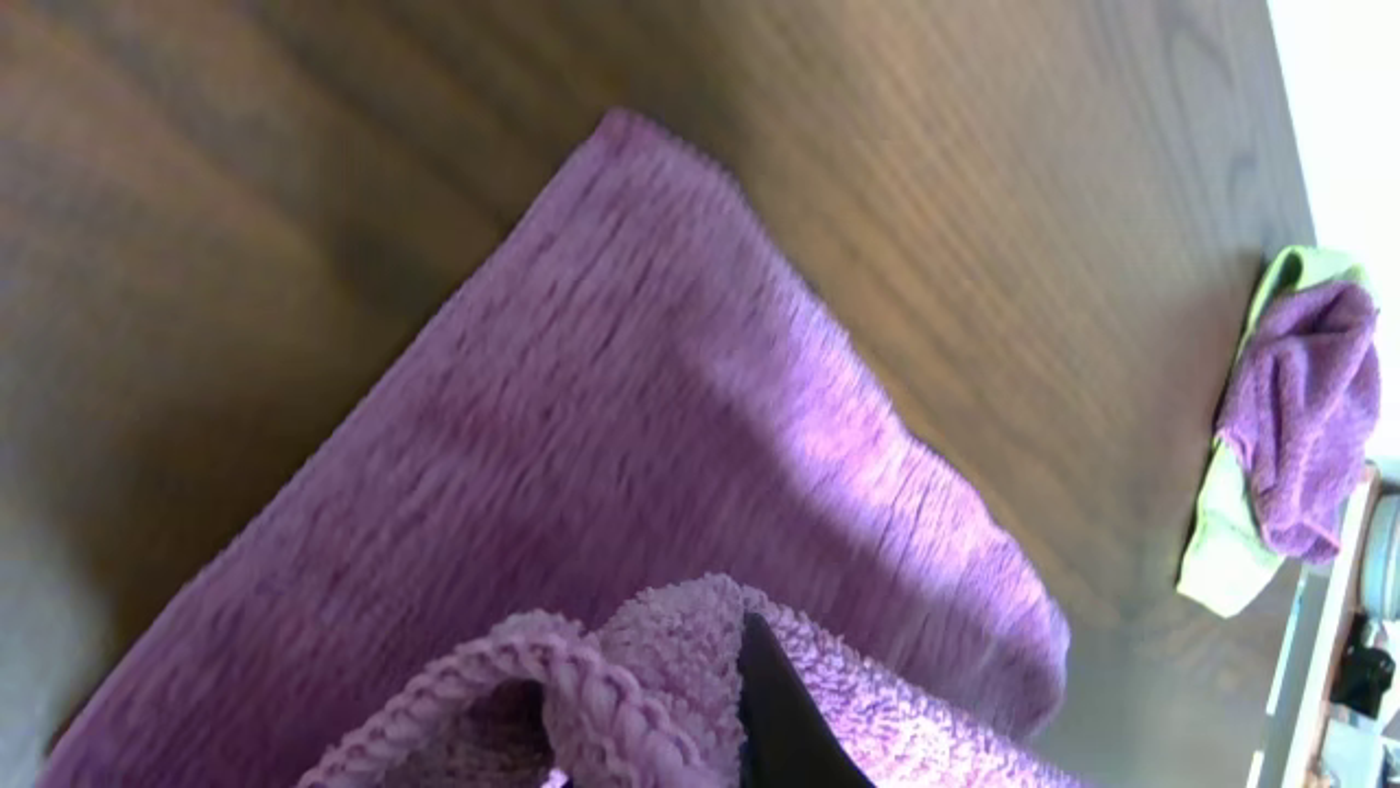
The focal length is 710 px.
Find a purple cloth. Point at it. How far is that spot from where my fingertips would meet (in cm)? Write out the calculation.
Where the fingertips would meet: at (698, 647), depth ≈ 9.5 cm
Purple cloth: at (1300, 412), depth ≈ 41.5 cm
Ahead = object depth - fingertip depth = 41.5 - 9.5 = 32.0 cm
Right of the fingertips ≈ 35.2 cm
Down from the fingertips ≈ -2.4 cm
Straight-line distance = √(ahead² + right² + down²) = √(32.0² + 35.2² + (-2.4)²) = 47.6 cm
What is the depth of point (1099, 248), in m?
0.282
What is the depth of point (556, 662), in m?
0.074
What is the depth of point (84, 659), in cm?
9.4
